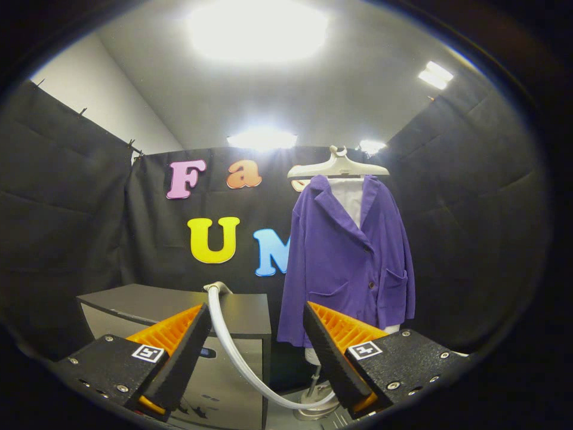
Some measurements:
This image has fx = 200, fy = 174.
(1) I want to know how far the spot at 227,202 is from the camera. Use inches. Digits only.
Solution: 46.8
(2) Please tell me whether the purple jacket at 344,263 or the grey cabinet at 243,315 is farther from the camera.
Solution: purple jacket
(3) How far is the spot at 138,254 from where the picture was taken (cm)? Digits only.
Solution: 90.4
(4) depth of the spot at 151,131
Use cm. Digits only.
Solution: 174.5
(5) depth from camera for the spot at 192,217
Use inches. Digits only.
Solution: 43.6
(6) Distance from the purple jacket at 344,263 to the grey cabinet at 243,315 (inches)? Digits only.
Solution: 13.0
